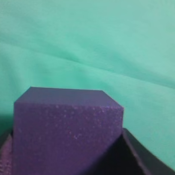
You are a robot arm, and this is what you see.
Query: From the tips of the fingers, how far is it to the cube block at <65, 135>? Answer in a sentence.
Result: The Euclidean distance from the gripper fingertips to the cube block at <65, 135> is 14 mm.
